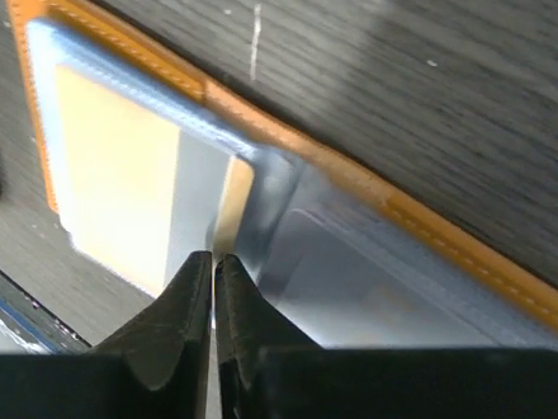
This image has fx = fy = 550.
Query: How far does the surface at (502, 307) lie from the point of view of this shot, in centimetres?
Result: approximately 10.5 cm
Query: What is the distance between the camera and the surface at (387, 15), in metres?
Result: approximately 0.086 m
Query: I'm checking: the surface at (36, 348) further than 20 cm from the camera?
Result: yes
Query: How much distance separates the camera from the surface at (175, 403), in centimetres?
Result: approximately 6.4 cm
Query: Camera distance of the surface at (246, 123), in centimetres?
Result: approximately 11.4 cm
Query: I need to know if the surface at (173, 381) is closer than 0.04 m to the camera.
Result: no
